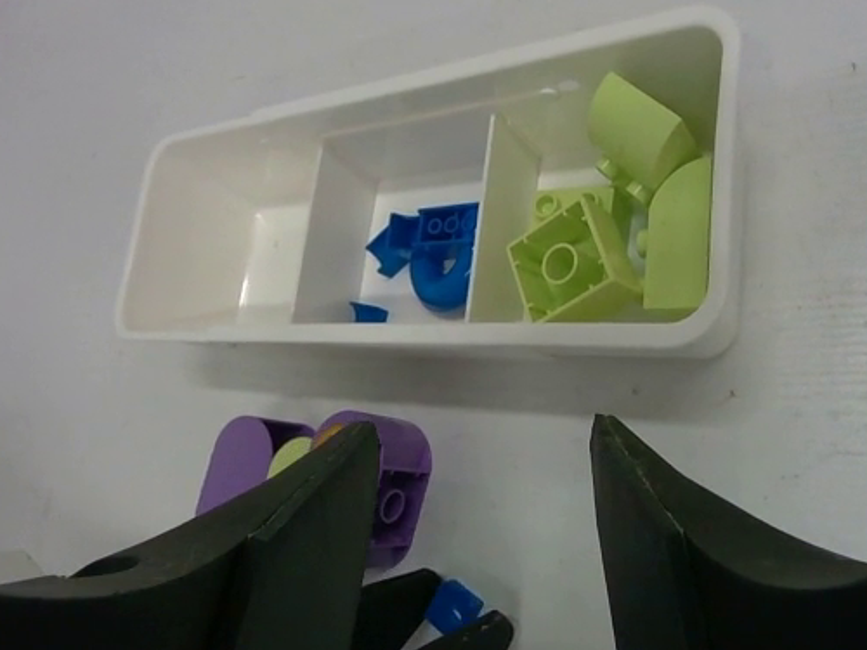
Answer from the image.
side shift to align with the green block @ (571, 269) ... Right: 26 millimeters
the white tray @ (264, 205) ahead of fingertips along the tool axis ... 208 millimeters
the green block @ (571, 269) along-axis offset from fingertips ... 78 millimeters
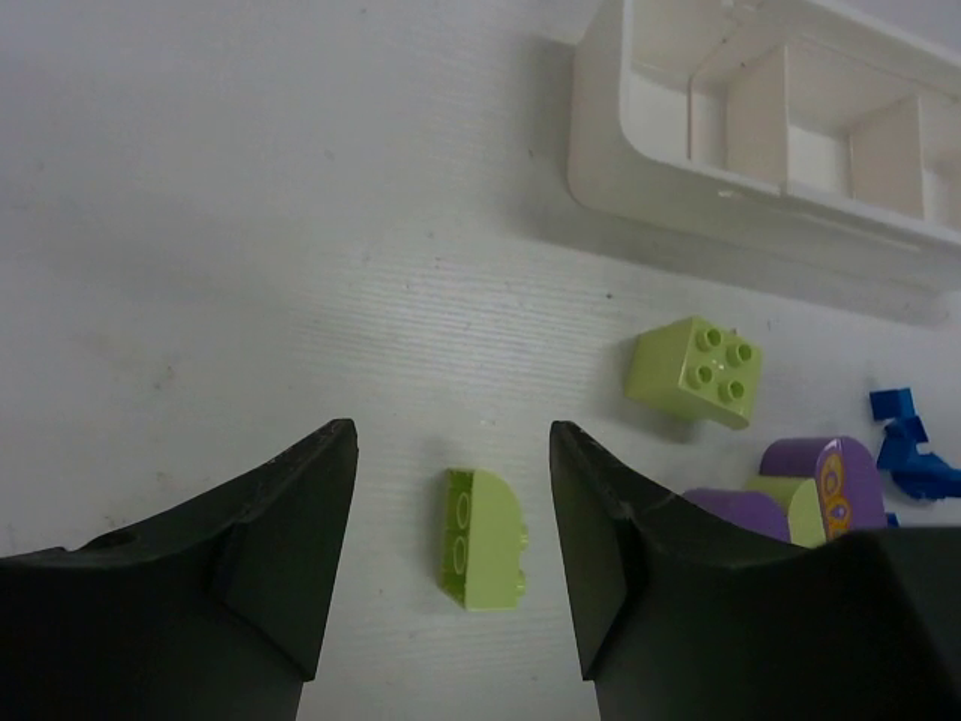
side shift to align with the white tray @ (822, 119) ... Right: 190 millimeters
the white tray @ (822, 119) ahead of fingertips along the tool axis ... 220 millimeters
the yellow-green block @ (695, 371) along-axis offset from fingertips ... 59 millimeters
